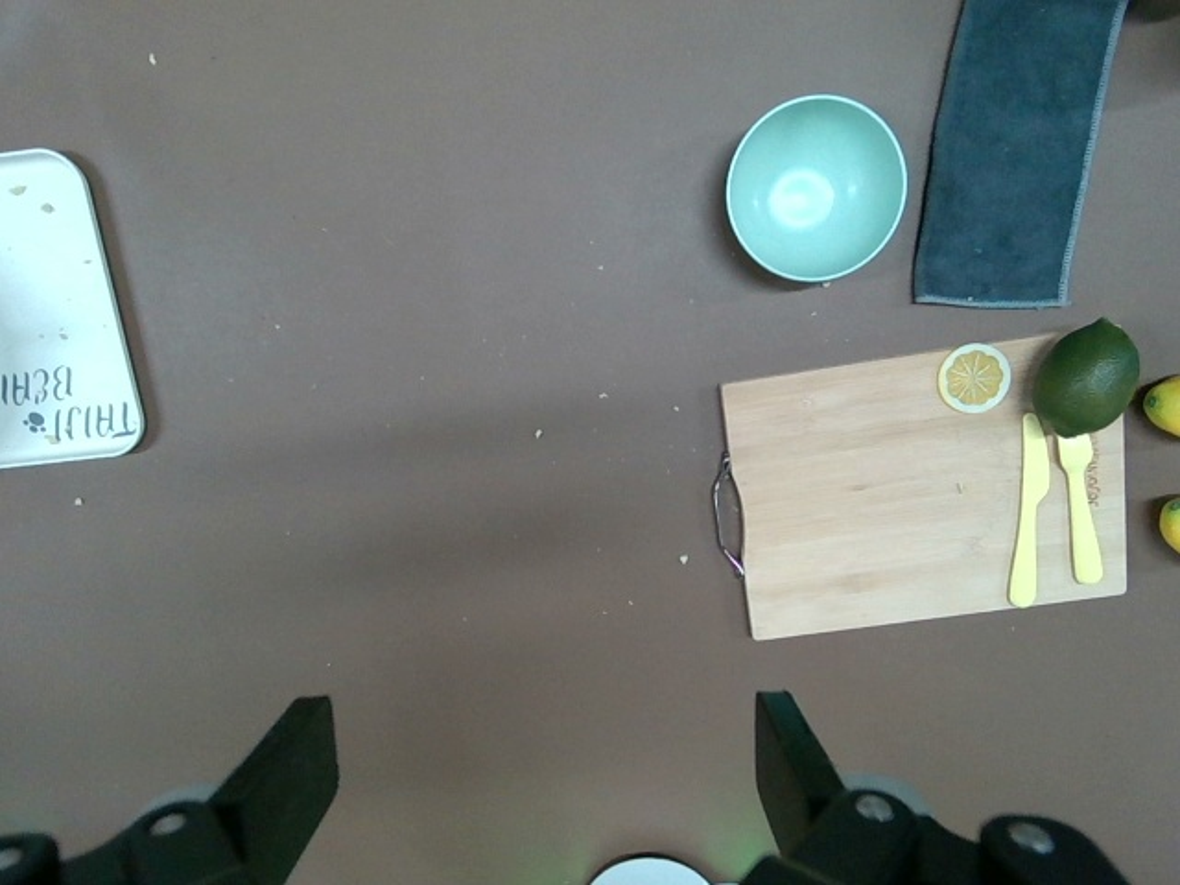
Need depth of the pale green bowl from the camera. Answer in centimetres. Write numbers in words. -> Fifty-seven centimetres
How wide does the pale green bowl measure in centimetres? Write numbers in words. -> Thirteen centimetres
Quick one: is the lemon slice at (978, 373) under 3 centimetres wide? -> No
